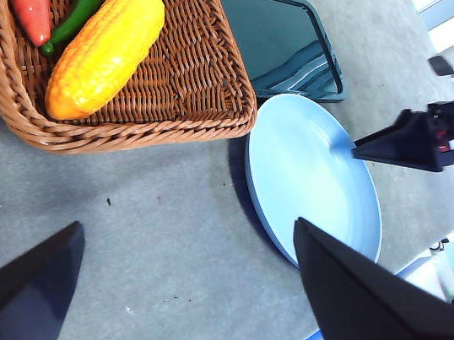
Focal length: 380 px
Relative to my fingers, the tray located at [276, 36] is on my right.
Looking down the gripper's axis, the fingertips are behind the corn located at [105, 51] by 0.154 metres.
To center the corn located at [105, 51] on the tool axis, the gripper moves 0.058 metres left and 0.035 metres up.
